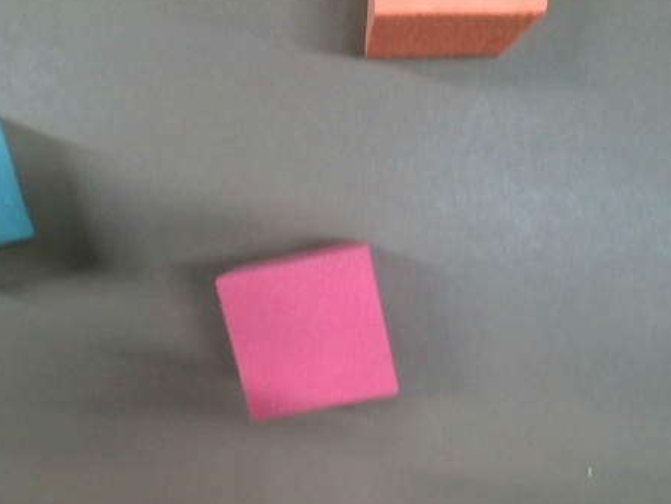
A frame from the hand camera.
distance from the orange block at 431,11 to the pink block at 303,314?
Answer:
Estimated: 11.6 cm.
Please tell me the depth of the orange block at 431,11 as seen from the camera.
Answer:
The orange block at 431,11 sits about 20.3 cm away.
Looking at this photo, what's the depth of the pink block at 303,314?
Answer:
Estimated at 22.2 cm.
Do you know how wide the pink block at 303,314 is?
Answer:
I'd say 5.9 cm.
